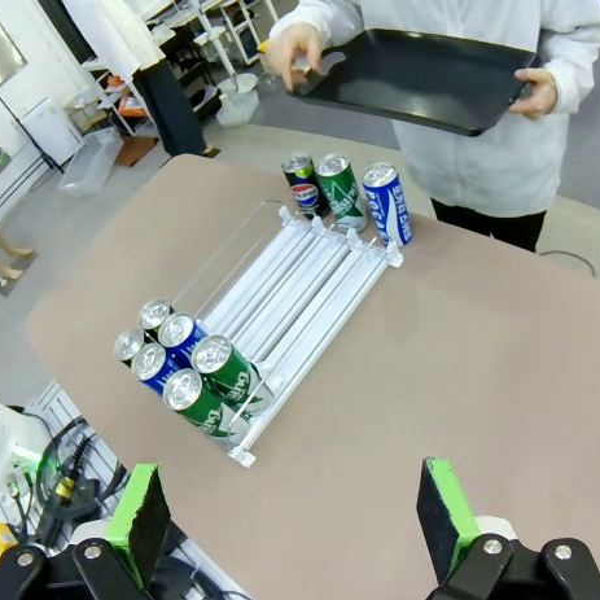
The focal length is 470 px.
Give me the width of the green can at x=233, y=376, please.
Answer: The green can at x=233, y=376: about 51 millimetres.
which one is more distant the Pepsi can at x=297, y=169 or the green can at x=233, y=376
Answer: The Pepsi can, I'd say.
